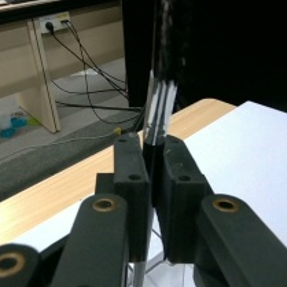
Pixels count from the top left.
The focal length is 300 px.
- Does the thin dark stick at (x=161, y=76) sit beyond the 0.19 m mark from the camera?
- Nope
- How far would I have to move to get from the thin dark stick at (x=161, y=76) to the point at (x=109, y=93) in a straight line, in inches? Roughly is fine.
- 86 in
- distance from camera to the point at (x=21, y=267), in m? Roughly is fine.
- 0.05 m
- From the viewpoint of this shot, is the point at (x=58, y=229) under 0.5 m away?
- Yep
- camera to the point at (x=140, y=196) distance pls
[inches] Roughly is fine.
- 3 in
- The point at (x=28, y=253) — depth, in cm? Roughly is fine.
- 6 cm
